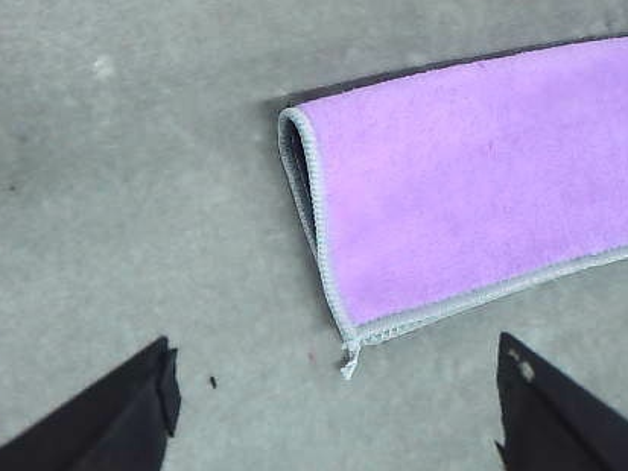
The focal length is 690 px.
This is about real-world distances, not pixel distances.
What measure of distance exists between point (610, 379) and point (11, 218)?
295mm

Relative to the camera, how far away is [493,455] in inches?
13.18

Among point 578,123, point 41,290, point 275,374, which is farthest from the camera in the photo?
point 578,123

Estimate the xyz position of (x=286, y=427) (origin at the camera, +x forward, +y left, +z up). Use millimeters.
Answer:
(304, 12, -83)

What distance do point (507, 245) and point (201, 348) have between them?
152 millimetres

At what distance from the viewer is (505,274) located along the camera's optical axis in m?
0.331

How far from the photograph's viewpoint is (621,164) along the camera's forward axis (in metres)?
0.358

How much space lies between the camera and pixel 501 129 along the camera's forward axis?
33.4cm

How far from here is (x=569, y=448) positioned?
93 mm

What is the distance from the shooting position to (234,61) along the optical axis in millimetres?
309

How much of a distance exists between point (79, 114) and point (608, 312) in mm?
278

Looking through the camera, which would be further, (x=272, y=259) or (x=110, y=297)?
(x=272, y=259)

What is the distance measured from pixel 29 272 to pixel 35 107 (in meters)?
0.067

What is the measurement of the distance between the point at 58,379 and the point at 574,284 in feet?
0.817

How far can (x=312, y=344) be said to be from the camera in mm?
310

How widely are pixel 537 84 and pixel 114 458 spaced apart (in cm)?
29.6

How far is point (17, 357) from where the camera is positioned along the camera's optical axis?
27.4cm

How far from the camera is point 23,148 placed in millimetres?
279

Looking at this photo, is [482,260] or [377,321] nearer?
[377,321]

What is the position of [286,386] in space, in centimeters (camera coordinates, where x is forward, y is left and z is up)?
(30.5, 1.2, -6.6)

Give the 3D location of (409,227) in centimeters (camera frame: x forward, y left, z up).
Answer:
(31.6, -4.4, 0.4)

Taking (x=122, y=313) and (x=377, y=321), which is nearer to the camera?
(x=122, y=313)

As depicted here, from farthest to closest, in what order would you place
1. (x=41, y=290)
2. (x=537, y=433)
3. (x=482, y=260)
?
(x=482, y=260), (x=41, y=290), (x=537, y=433)
